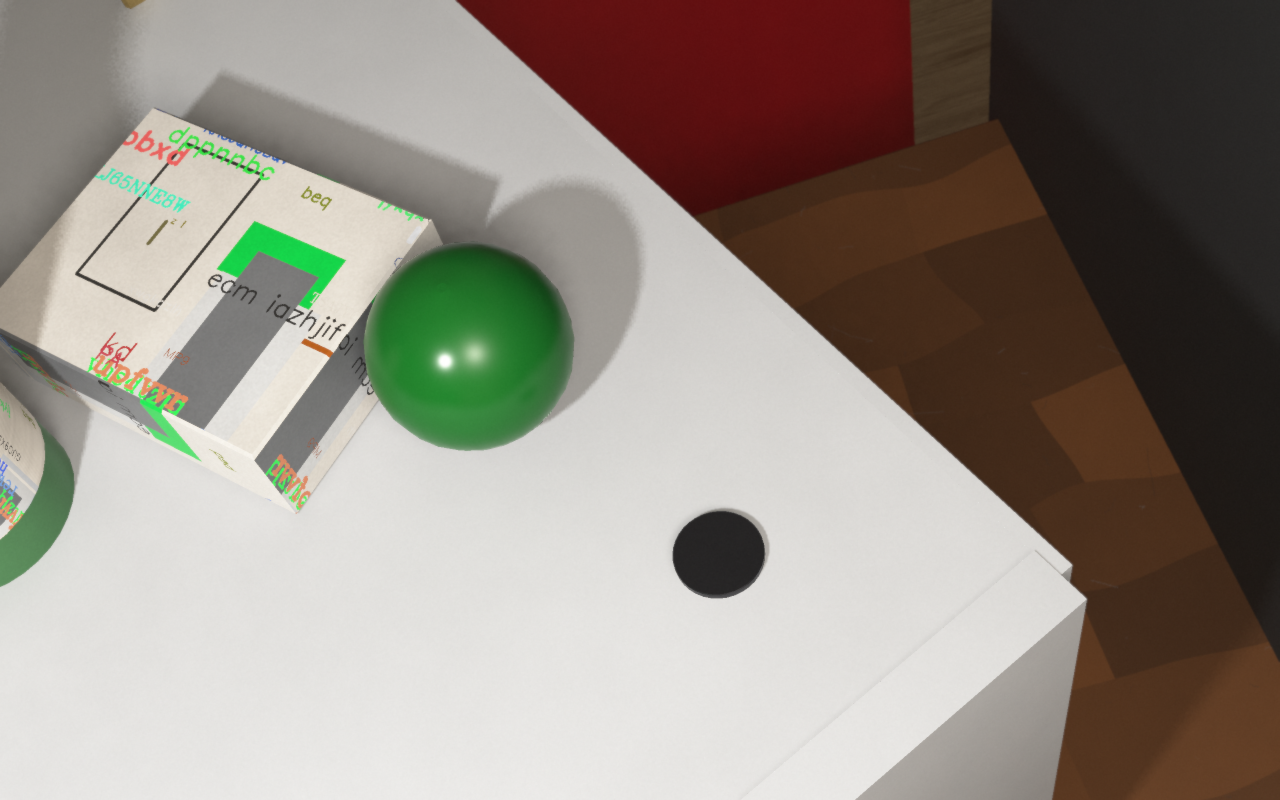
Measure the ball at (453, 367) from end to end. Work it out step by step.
True size ≈ 4.5 cm
Opposite edges: (411, 432), (526, 259)
Apparent size = √((526 - 411)² + (432 - 259)²) = 208 px
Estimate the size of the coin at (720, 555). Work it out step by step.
True size ≈ 2.0 cm
Opposite edges: (672, 555), (764, 555)
Apparent size = 764 - 672 = 92 px
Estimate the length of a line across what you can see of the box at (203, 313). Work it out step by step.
True size ≈ 7.3 cm
Opposite edges: (142, 434), (283, 160)
Apparent size = √((283 - 142)² + (434 - 160)²) = 308 px
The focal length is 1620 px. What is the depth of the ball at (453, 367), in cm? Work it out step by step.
Distance = focal length × true size / apparent size = 1620 × 4.5 / 208 = 35.0 cm
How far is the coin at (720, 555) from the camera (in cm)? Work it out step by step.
Distance = focal length × true size / apparent size = 1620 × 2.0 / 92 = 35.2 cm
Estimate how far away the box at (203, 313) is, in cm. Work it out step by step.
Distance = focal length × true size / apparent size = 1620 × 7.3 / 308 = 38.4 cm
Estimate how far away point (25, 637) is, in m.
0.370
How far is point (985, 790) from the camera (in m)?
0.390
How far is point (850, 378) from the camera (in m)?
0.368
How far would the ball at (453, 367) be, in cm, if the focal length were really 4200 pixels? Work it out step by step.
Distance = focal length × true size / apparent size = 4200 × 4.5 / 208 = 90.9 cm
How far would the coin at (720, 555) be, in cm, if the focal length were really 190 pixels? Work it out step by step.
Distance = focal length × true size / apparent size = 190 × 2.0 / 92 = 4.1 cm
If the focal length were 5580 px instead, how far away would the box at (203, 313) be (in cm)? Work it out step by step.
Distance = focal length × true size / apparent size = 5580 × 7.3 / 308 = 132.3 cm
